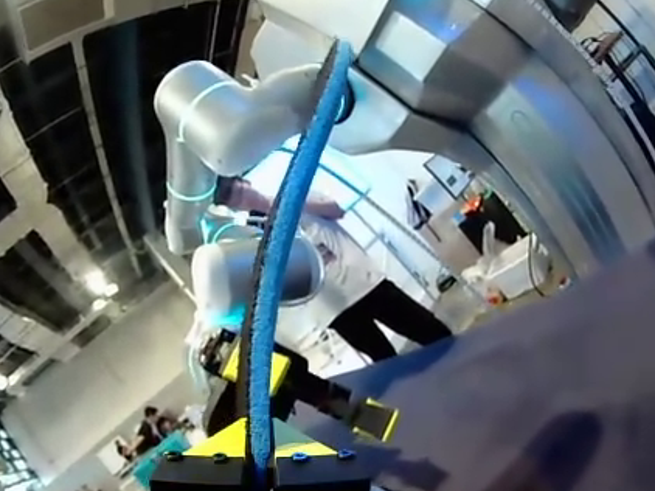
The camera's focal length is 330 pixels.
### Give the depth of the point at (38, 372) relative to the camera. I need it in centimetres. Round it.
Estimated at 460 cm.

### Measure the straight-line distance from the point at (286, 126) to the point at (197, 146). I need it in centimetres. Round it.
Around 13 cm.

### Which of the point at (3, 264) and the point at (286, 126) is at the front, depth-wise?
The point at (286, 126) is nearer.

